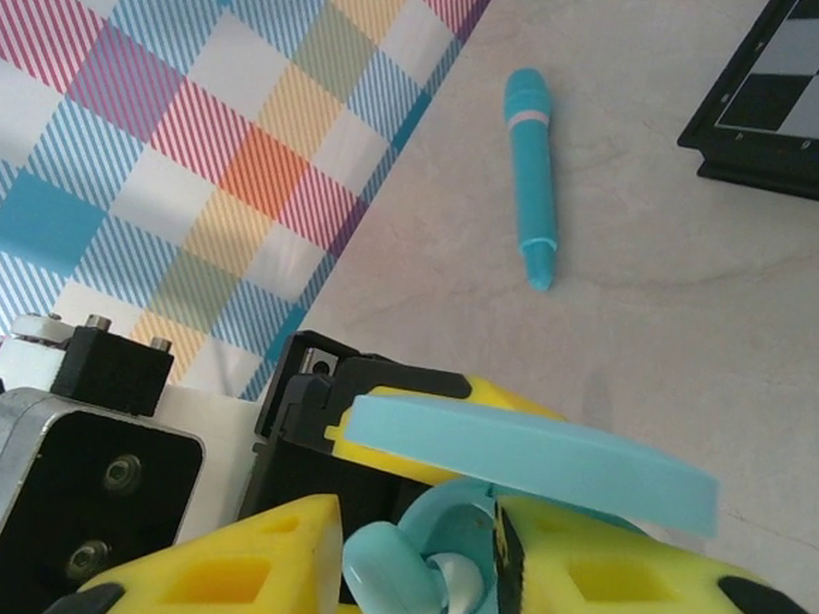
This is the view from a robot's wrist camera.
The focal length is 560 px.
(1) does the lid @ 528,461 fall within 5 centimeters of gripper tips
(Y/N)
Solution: Y
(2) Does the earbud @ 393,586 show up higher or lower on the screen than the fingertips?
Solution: lower
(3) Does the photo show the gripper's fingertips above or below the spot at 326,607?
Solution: above
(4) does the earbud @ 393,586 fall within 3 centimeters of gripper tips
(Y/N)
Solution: Y
